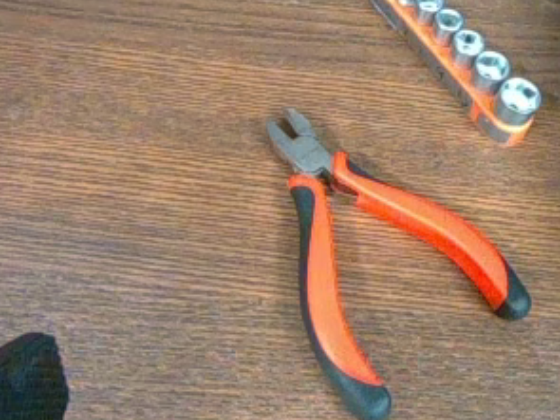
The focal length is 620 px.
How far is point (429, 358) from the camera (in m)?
0.195
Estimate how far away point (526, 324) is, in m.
0.205
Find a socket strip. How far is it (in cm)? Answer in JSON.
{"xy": [498, 97], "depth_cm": 23.1}
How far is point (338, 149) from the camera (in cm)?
23.4
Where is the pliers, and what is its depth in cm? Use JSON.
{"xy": [325, 170], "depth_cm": 21.5}
